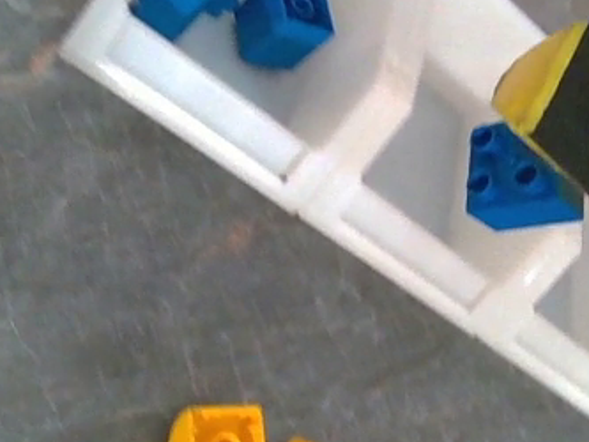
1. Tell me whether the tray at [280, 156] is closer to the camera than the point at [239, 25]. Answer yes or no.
Yes
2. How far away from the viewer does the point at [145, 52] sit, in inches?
~10.8 in
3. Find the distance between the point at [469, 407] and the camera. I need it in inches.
~14.8 in
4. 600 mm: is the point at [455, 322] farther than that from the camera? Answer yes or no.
No
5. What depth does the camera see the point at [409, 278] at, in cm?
~33.5 cm
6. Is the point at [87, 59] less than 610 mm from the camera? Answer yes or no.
Yes
